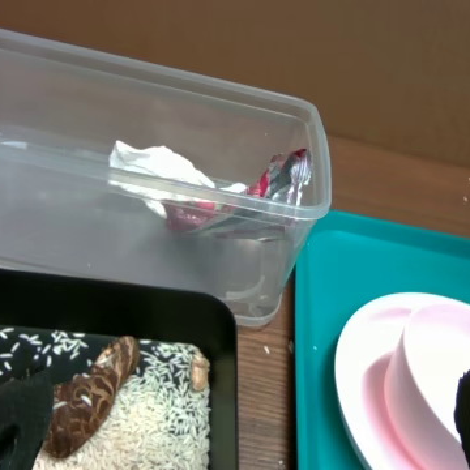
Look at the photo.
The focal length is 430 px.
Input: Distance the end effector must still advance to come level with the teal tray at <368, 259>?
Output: 274 mm.
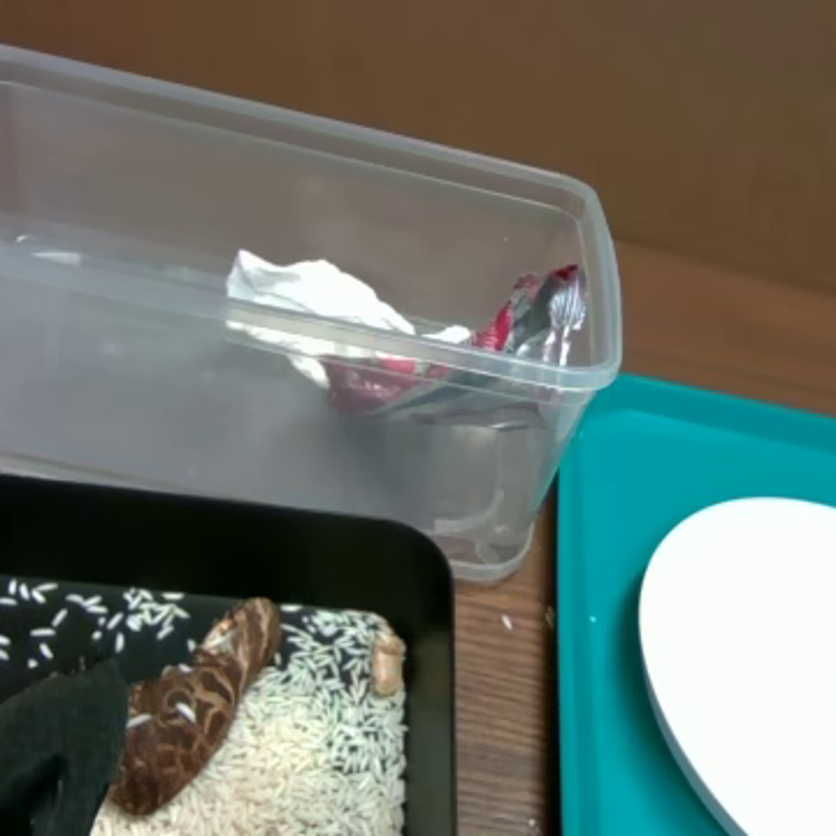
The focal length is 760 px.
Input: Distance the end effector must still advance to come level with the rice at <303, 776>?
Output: 84 mm.
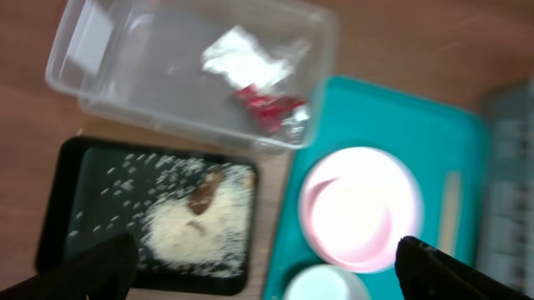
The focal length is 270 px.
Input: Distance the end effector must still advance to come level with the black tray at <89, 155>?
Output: 276 mm.
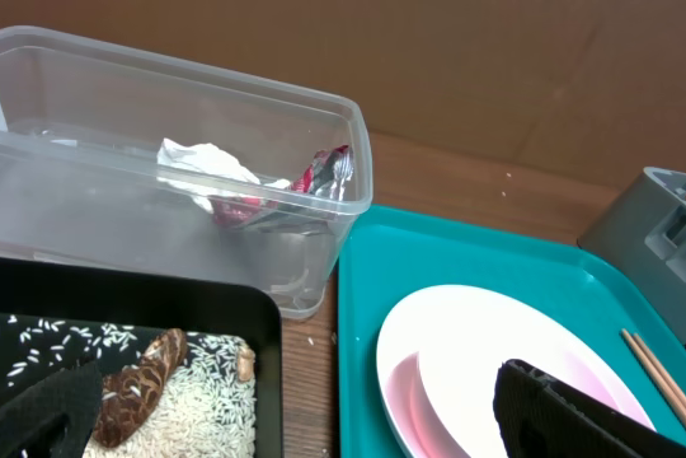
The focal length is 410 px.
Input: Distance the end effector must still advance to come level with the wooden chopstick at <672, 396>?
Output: 157 mm.
